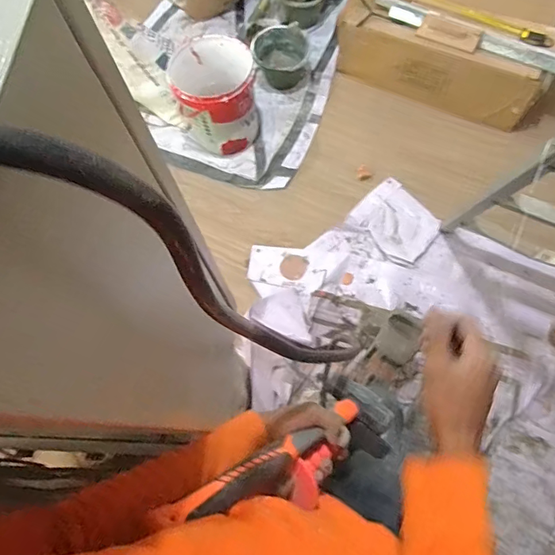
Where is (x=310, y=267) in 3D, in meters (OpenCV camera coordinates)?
(0.128, -0.043, 1.654)

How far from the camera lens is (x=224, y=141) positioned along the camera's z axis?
1.769 metres

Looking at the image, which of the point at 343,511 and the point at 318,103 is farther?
the point at 318,103

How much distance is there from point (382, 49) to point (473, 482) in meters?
1.796

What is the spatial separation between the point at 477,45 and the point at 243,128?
1010 mm

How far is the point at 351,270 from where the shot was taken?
5.356ft

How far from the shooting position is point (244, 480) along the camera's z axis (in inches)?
18.85

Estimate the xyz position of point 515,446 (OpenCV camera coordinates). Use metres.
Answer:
(0.757, 0.533, 1.400)

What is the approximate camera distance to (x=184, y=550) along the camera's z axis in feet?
1.039

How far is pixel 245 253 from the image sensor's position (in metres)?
1.689

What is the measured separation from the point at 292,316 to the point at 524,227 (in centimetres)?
87.3

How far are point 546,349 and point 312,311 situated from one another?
84.3 cm

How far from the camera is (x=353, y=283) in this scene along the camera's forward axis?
162.2 centimetres

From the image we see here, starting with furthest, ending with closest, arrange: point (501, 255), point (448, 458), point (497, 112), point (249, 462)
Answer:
point (497, 112), point (501, 255), point (249, 462), point (448, 458)

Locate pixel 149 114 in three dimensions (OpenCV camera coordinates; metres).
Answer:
(-0.597, -0.767, 2.000)

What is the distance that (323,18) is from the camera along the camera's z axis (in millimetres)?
2062

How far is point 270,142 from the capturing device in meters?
1.893

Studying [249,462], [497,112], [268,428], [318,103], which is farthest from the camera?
[318,103]

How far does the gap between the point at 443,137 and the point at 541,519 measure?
1.427m

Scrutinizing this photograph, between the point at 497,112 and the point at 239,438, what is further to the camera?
the point at 497,112

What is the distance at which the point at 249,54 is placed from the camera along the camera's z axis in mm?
1654

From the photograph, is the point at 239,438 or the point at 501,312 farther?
the point at 501,312

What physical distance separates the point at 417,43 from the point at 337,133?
0.492 meters
